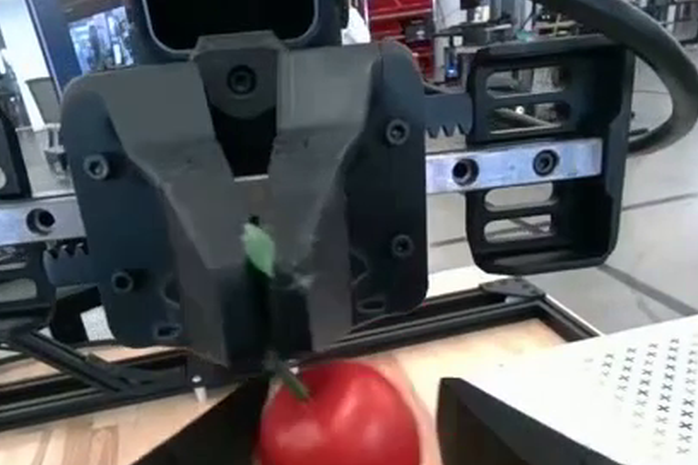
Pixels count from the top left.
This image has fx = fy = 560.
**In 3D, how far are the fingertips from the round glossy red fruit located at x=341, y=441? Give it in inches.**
1.1 inches

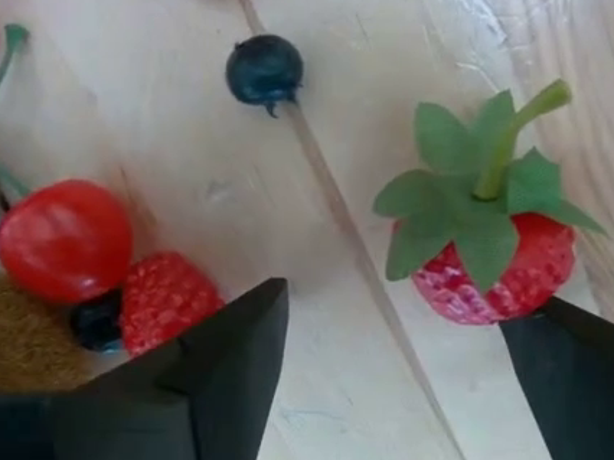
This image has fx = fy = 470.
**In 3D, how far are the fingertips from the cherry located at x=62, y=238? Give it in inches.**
2.8 inches

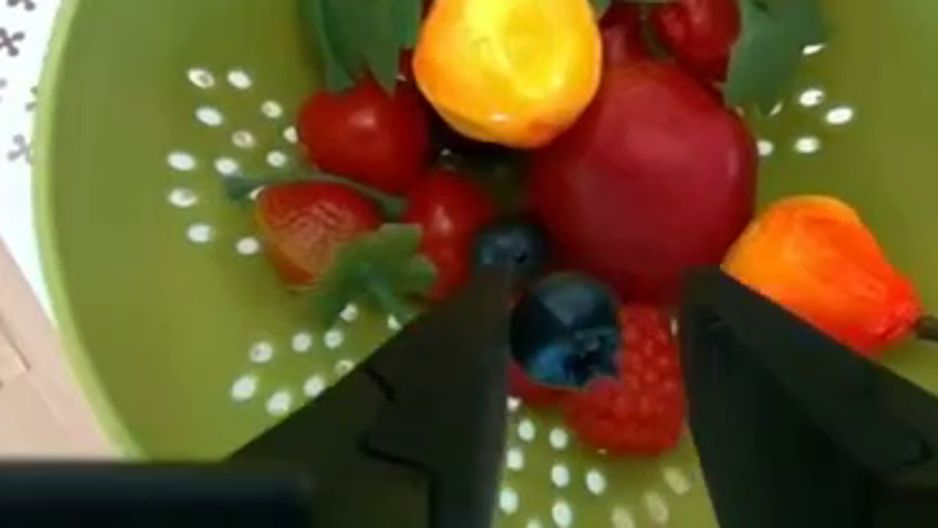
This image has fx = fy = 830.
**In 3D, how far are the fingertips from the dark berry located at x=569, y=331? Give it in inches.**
0.5 inches

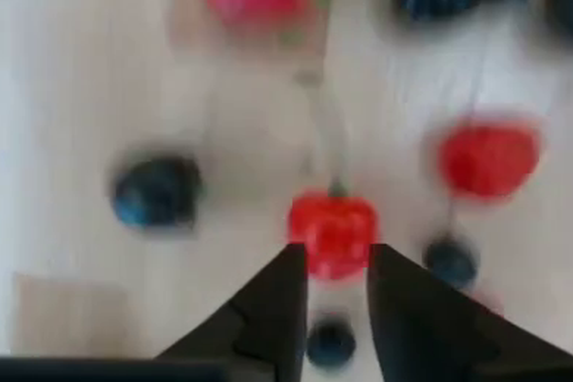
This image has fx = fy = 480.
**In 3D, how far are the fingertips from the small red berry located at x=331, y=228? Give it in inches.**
0.6 inches

